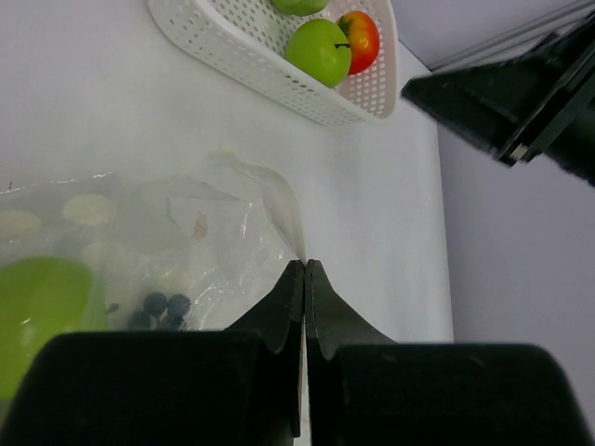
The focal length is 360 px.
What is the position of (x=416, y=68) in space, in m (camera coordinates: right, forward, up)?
(0.252, 0.791, 0.341)

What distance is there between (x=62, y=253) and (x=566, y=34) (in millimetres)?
367

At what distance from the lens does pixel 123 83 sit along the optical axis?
1.008 feet

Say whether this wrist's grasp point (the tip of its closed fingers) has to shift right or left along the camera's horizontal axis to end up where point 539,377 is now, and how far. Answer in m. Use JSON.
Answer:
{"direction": "right", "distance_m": 0.020}

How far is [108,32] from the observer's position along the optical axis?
11.94 inches

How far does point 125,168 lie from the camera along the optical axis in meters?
0.301

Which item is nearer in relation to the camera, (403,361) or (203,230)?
(403,361)

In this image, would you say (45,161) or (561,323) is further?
(561,323)

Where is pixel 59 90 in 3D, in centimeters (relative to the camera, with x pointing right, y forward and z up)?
(-18.3, 27.2, 10.1)

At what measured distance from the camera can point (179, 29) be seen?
315mm

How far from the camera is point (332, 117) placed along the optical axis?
0.452 metres

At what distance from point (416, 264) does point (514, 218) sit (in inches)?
9.75

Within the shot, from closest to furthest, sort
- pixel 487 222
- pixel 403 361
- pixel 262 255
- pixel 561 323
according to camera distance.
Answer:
pixel 403 361 → pixel 262 255 → pixel 561 323 → pixel 487 222

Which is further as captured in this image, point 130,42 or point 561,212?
point 561,212

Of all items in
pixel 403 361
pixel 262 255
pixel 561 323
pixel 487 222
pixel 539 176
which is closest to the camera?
pixel 403 361

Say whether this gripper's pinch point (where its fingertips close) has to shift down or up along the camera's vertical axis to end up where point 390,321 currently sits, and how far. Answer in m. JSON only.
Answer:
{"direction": "down", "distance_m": 0.137}

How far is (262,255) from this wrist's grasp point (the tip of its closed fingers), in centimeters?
24.6

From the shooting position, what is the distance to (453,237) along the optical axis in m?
0.807

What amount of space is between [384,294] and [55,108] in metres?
0.477

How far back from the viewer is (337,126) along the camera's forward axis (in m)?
0.528

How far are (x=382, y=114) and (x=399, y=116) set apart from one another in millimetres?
230

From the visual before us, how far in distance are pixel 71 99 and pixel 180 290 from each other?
0.175m

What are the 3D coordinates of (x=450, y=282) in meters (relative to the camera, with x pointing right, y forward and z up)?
(0.319, 0.777, -0.127)

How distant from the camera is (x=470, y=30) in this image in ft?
2.458

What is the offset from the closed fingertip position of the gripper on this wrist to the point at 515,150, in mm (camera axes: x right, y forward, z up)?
(141, 91, 68)

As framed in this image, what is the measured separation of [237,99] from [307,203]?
0.149m

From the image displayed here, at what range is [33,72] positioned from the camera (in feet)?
0.854
